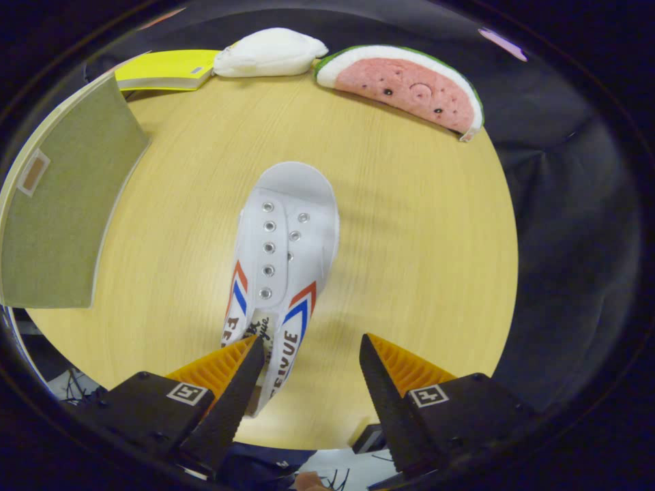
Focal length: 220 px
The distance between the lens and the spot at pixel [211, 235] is 17.4 cm.
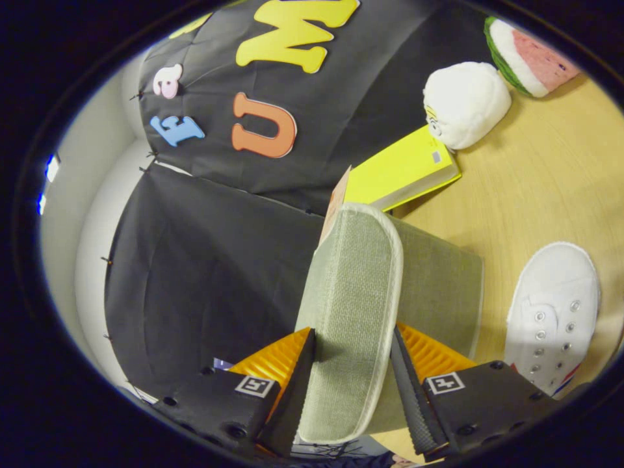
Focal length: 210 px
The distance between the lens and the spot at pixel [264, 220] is 105.5 cm.
